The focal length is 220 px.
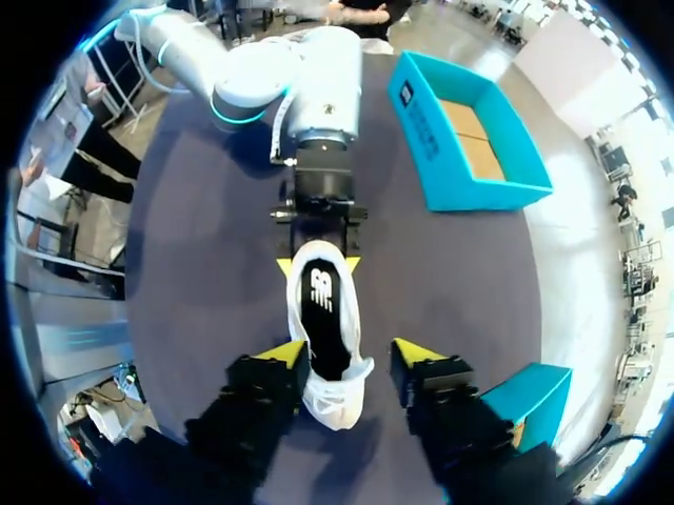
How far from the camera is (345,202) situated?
0.927 ft

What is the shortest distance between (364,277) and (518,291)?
1.272ft

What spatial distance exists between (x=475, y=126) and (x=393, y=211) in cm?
41.9

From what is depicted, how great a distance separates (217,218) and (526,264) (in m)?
0.695

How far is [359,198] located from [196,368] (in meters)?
0.430

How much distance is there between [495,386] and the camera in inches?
14.62

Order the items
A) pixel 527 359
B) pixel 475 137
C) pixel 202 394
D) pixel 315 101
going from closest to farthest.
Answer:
pixel 315 101 → pixel 202 394 → pixel 527 359 → pixel 475 137

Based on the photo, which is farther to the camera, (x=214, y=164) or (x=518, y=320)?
(x=518, y=320)

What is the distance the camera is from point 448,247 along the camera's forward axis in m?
0.400

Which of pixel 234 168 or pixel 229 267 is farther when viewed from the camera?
pixel 234 168

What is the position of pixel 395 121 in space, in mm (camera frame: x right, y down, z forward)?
(101, -318, 437)

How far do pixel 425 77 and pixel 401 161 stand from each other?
28.1 cm

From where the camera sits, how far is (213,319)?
12.10 inches

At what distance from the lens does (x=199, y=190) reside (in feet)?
1.105

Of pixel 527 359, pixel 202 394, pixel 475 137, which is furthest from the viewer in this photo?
pixel 475 137

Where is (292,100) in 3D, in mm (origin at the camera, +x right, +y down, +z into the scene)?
(-76, -202, 223)

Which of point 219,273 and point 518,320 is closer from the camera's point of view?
point 219,273

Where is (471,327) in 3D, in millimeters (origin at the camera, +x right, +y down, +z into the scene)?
(238, 138, 382)

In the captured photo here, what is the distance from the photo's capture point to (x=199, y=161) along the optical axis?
345mm

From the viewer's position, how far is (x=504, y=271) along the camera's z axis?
41.9 centimetres

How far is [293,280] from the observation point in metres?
0.267

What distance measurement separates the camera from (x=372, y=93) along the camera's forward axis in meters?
0.446

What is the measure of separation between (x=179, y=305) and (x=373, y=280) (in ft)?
1.144
